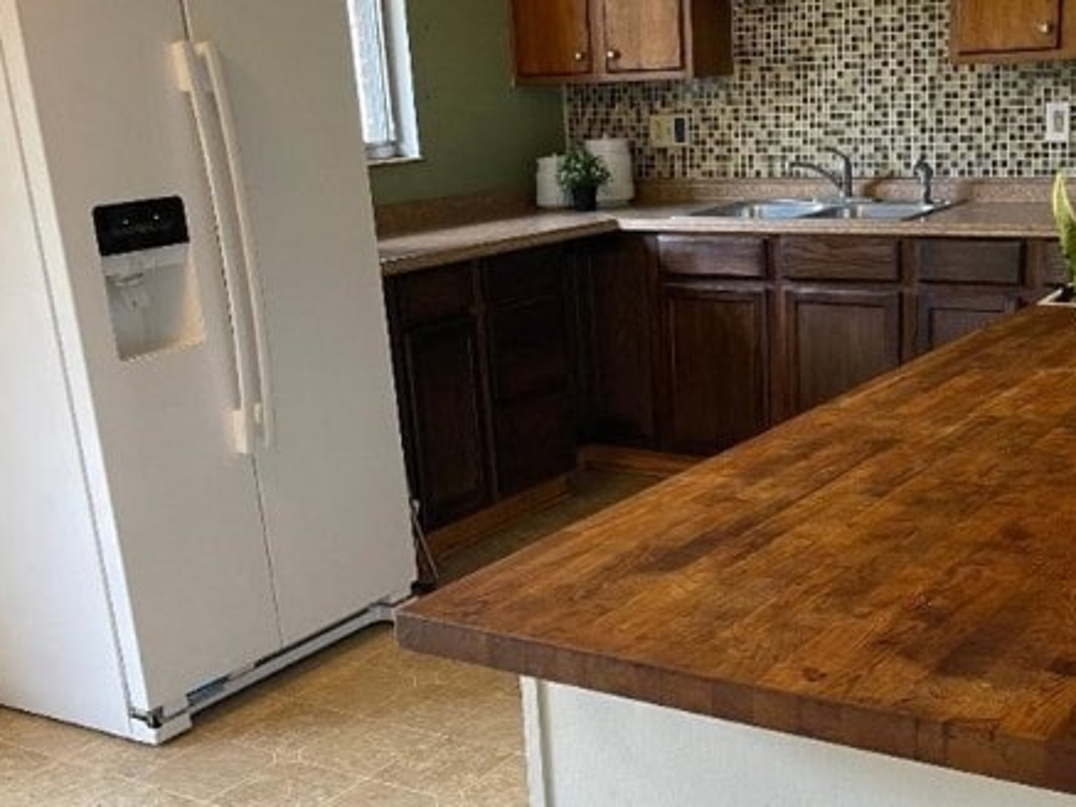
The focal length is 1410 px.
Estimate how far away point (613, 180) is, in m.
5.137
